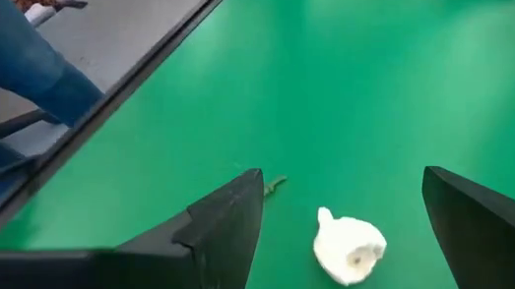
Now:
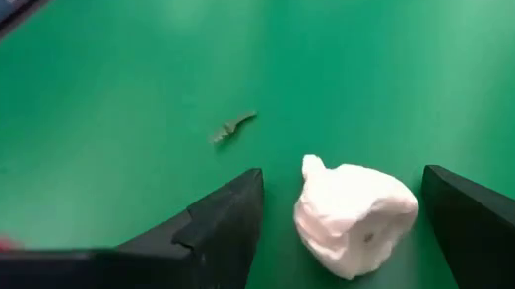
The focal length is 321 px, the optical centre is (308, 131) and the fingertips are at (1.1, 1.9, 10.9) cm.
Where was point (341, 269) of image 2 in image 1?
[341, 280]
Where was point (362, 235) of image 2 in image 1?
[354, 259]
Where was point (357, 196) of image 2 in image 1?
[350, 236]
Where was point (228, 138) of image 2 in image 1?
[268, 195]
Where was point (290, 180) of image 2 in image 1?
[311, 225]
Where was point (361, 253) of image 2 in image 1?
[353, 270]
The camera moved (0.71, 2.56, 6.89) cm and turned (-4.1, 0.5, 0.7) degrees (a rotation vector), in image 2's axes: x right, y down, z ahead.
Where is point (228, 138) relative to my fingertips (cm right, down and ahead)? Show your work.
In image 1: (268, 195)
Lens distortion: small
Corrected for the turn = (268, 195) rotated by (4.1, -0.5, -0.7) degrees = (266, 172)
Parallax in x = 266 - 228 = 38 px
Pixels from centre = 266 - 308 = -42 px
Depth = (focal length * move right - pixels from centre * move ahead) / parallax = (321 * 0.71 - (-42) * 6.89) / 38 = (227.91 - (-289.38)) / 38 = 517.29 / 38 = 13.6 cm
Right of the camera = (x - centre x) * depth / focal length = (228 - 308) * 13.6 / 321 = -3.4 cm
Down from the camera = (y - centre y) * depth / focal length = (138 - 131) * 13.6 / 321 = 0.3 cm
From the fingertips = (right, down, depth) - fingertips = (-3.4, 0.3, 13.6) - (1.1, 1.9, 10.9) = (-4.5, -1.6, 2.7) cm
Would closing now pinch that exact spot? no
